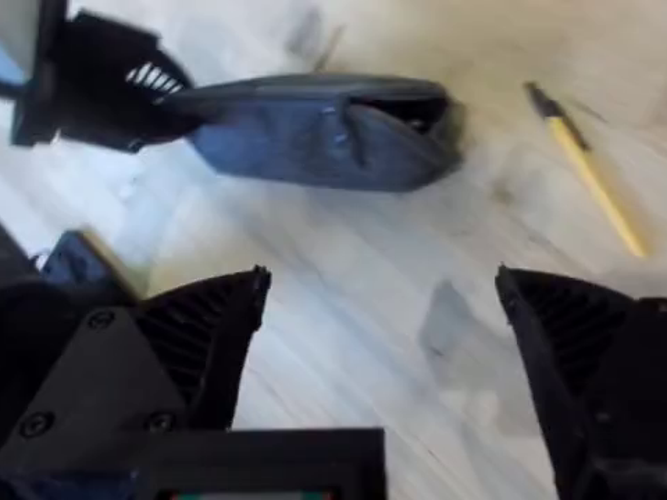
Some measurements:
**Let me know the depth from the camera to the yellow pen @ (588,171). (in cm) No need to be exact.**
34 cm

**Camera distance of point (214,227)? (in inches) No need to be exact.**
19 in

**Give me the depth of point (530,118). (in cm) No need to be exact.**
37 cm

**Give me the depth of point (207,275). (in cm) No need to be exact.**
50 cm

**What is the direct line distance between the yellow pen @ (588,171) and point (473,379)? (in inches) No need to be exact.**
7 in

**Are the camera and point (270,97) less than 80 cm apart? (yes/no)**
Yes

